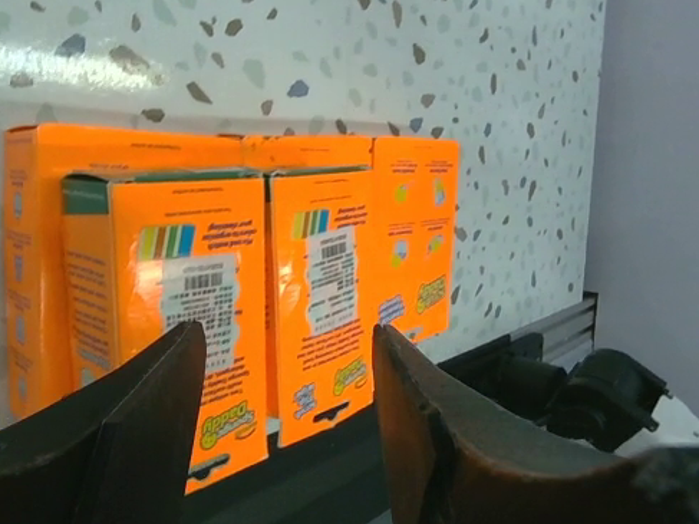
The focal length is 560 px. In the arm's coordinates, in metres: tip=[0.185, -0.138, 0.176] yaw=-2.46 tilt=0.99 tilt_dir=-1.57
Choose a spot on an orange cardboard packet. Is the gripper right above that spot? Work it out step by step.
Orange cardboard packet: pixel (162, 246)
Spot straight below the gripper: (141, 285)
Gap right in the image ≈ 0.009 m
Gap up in the image ≈ 0.014 m
Image right, in the arm's axes = (cos(yaw), sin(yaw)) = (cos(-2.46), sin(-2.46)) = (-0.777, -0.630)
Image up, in the arm's axes = (-sin(yaw), cos(yaw)) = (0.630, -0.777)
Move = gap right × image right + gap up × image up = 0.009 × (-0.777, -0.630) + 0.014 × (0.630, -0.777) = (0.002, -0.017) m
Goal = tip + move = (0.185, -0.138) + (0.002, -0.017) = (0.187, -0.155) m
Distance to move = √(0.002² + (-0.017)²) = 0.017 m
Lined up (within 0.02 m)? 0.017 < 0.02, so yes
